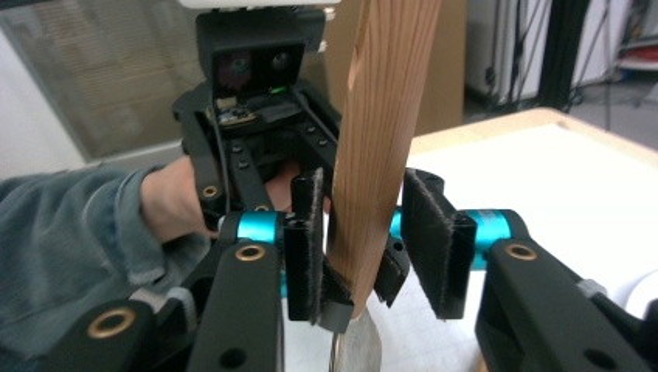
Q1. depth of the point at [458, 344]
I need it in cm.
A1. approximately 26.1 cm

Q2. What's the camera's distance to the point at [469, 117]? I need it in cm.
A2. approximately 206.5 cm

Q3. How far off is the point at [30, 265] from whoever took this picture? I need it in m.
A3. approximately 0.303 m

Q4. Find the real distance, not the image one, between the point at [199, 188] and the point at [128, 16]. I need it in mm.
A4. approximately 2605 mm

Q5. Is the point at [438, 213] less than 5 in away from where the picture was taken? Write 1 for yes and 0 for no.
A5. 1

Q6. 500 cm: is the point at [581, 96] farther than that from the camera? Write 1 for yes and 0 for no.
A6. 0

